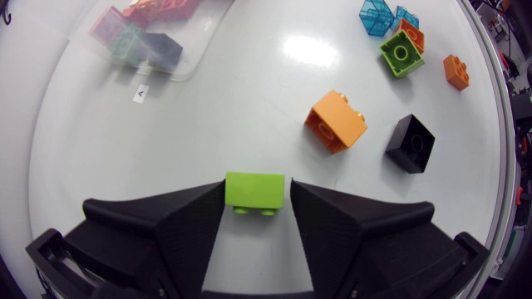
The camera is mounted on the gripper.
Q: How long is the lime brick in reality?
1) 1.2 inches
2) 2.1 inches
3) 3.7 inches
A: 1
